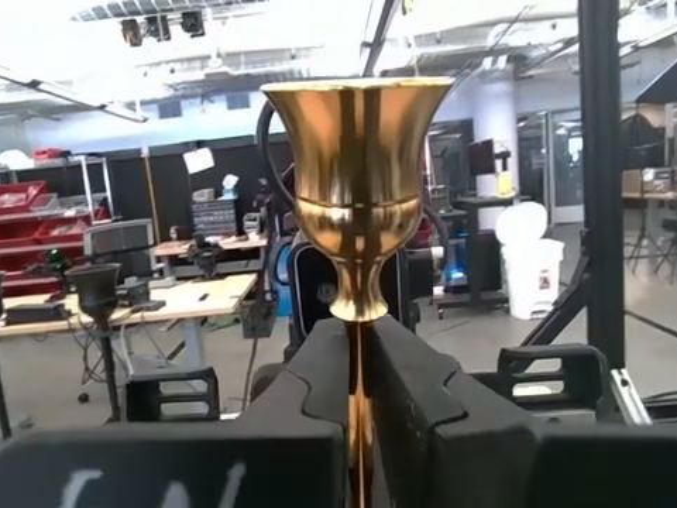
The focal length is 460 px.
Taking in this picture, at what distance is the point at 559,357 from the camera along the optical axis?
0.609 feet

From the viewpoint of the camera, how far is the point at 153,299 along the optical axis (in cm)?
203.5

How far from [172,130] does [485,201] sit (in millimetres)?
3205

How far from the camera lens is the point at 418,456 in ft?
0.216

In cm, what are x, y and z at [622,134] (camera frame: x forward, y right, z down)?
(57.6, 35.0, -14.7)

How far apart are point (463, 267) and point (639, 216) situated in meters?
2.249

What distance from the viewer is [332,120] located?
0.079 meters

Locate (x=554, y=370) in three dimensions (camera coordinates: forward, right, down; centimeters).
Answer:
(18.2, 8.5, 4.6)

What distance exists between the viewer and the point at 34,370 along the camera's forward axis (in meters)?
3.214

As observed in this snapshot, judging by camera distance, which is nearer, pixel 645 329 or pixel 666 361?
pixel 666 361

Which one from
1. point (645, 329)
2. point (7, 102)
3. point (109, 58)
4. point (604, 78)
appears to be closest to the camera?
point (604, 78)

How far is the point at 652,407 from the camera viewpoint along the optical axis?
2.198 ft

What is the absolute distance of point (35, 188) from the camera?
4203 millimetres

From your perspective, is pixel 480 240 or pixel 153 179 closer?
pixel 480 240

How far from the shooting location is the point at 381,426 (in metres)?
0.087

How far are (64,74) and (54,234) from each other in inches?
58.84

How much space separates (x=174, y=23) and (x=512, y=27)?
320.1 centimetres
